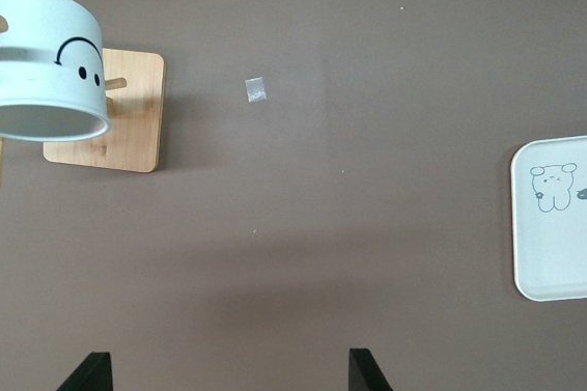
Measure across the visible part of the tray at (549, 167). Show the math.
Real size ≈ 21.9 cm
Edges: (549, 140), (549, 300)
Size in pixels = 300 - 140 = 160 px
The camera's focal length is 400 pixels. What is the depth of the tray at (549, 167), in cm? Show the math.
Depth = focal length * real size / size in pixels = 400 * 21.9 / 160 = 54.8 cm
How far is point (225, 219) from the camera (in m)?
0.567
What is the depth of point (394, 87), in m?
0.534
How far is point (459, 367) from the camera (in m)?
0.574
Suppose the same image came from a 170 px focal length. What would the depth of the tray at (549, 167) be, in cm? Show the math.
Depth = focal length * real size / size in pixels = 170 * 21.9 / 160 = 23.3 cm
